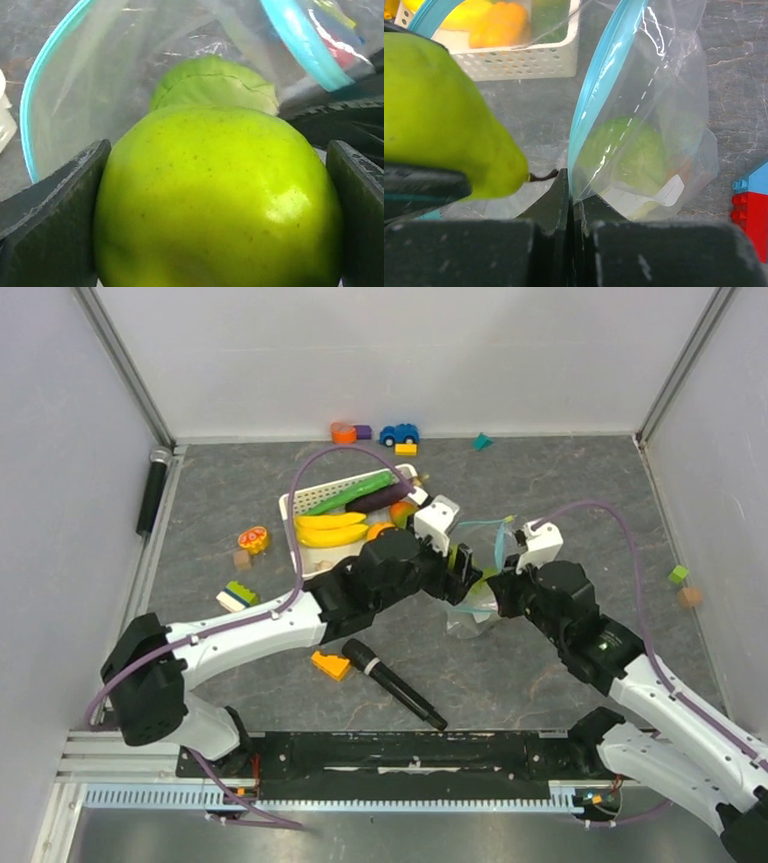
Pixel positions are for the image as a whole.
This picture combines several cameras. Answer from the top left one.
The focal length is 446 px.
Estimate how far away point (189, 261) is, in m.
0.10
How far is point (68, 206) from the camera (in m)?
0.10
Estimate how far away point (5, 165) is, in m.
0.34
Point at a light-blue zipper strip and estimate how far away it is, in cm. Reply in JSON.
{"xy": [280, 4], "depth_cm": 17.1}
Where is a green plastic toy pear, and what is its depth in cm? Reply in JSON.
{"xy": [218, 230], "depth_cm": 9.9}
